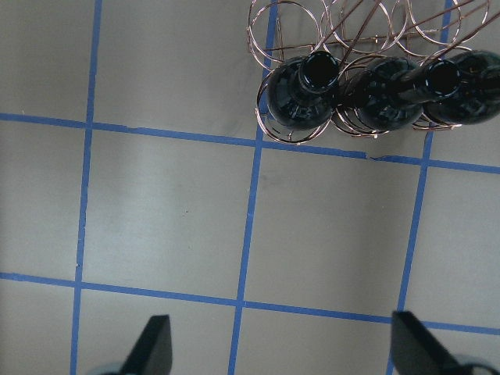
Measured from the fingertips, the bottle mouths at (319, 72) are 17.5 cm away.
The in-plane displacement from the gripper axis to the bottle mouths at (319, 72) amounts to 3.6 cm to the right and 13.1 cm up.
